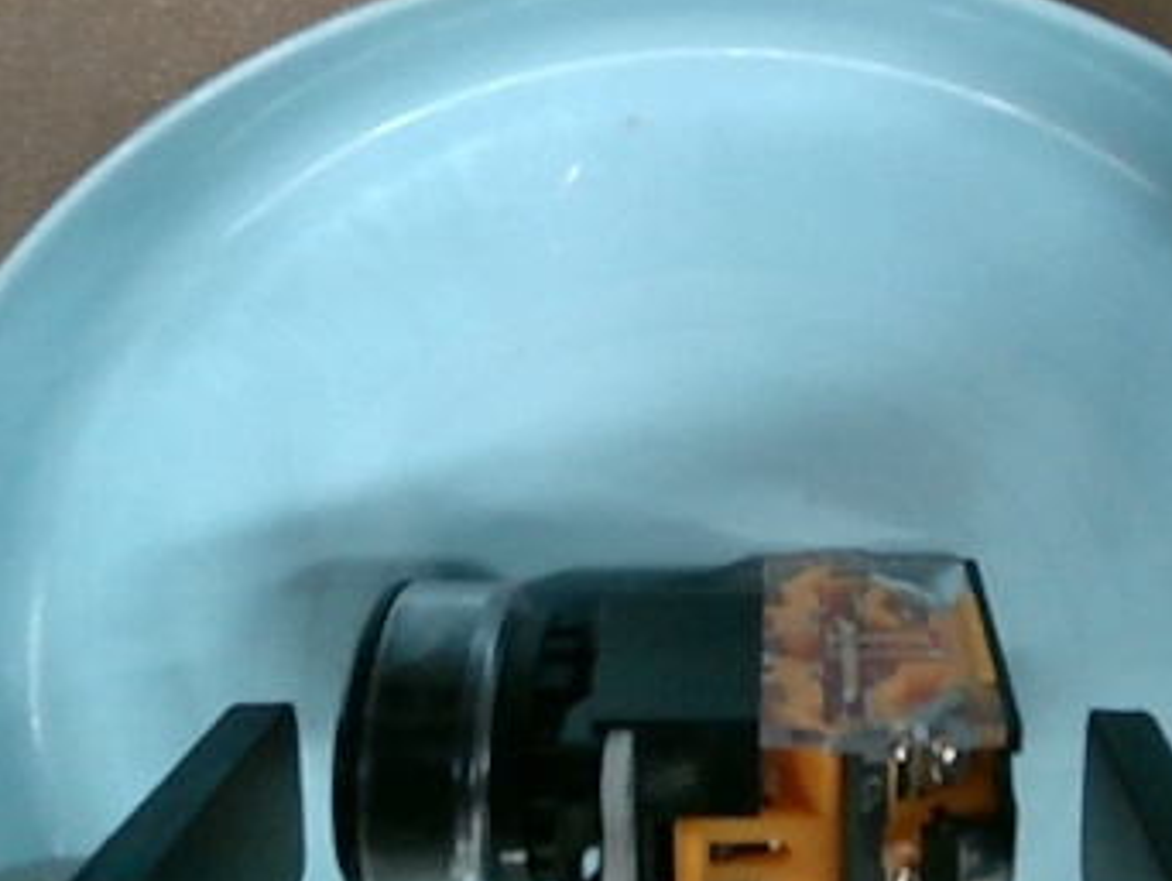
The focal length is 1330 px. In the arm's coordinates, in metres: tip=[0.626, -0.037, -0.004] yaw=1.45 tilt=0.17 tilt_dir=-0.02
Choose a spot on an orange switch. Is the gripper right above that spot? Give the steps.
Orange switch: pixel (697, 762)
Going straight down, the gripper lands at: (691, 780)
Error right in the picture ~ 0.003 m
Error up in the picture ~ 0.027 m
Picture right, in the arm's axes = (cos(yaw), sin(yaw)) = (cos(1.45), sin(1.45)) = (0.121, 0.993)
Picture up, in the arm's axes = (-sin(yaw), cos(yaw)) = (-0.993, 0.121)
Move = error right * picture right + error up * picture up = 0.003 * (0.121, 0.993) + 0.027 * (-0.993, 0.121) = (-0.026, 0.006) m
New position = tip + move = (0.626, -0.037) + (-0.026, 0.006) = (0.600, -0.031) m
Length of the move = sqrt((-0.026)**2 + 0.006**2) = 0.027 m
Lined up (within 0.02 m)? 0.027 >= 0.02, so no
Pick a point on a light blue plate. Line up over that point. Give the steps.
Light blue plate: pixel (697, 193)
Going straight down, the gripper lands at: (691, 780)
Error right in the picture ~ 0.004 m
Error up in the picture ~ 0.076 m
Picture right, in the arm's axes = (cos(yaw), sin(yaw)) = (cos(1.45), sin(1.45)) = (0.121, 0.993)
Picture up, in the arm's axes = (-sin(yaw), cos(yaw)) = (-0.993, 0.121)
Move = error right * picture right + error up * picture up = 0.004 * (0.121, 0.993) + 0.076 * (-0.993, 0.121) = (-0.075, 0.013) m
New position = tip + move = (0.626, -0.037) + (-0.075, 0.013) = (0.551, -0.024) m
Length of the move = sqrt((-0.075)**2 + 0.013**2) = 0.076 m
Lined up before moving (within 0.02 m)? 0.076 >= 0.02, so no
